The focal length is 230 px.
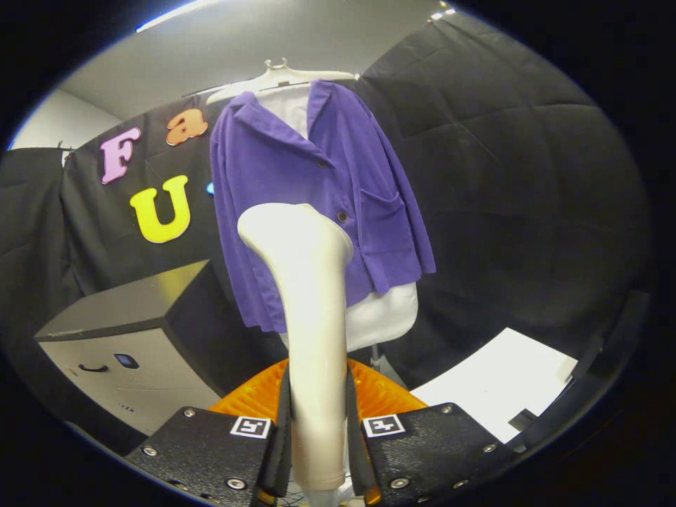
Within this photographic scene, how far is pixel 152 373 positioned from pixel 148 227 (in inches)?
34.86

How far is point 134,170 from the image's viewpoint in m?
0.709

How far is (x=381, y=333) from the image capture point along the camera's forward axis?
1.775ft

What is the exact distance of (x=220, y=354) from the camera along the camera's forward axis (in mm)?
359

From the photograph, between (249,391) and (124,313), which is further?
(124,313)

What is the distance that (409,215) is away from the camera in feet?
1.680

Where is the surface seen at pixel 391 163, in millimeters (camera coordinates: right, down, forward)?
(128, -238, 484)

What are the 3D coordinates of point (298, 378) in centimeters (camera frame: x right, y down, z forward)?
(-1.9, 7.4, 10.2)

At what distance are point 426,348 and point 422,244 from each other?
80.4 cm

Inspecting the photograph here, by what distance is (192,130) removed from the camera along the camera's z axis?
0.803 metres

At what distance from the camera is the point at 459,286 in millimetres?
846

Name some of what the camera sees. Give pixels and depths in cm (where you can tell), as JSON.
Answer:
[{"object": "white hanger", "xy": [281, 77]}, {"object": "cream garment steamer", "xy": [309, 324], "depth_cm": 11.5}, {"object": "white dress form", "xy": [383, 317], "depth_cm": 52.6}, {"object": "grey cabinet", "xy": [140, 352], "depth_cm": 21.8}, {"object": "purple jacket", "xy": [292, 177], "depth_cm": 42.2}]

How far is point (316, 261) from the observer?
0.422 ft

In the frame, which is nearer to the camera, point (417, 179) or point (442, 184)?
point (442, 184)

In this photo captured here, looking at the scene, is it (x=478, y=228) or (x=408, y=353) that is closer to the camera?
(x=478, y=228)

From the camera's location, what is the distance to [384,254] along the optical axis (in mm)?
494

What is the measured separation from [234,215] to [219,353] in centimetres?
31.3

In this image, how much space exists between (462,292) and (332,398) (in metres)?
0.906
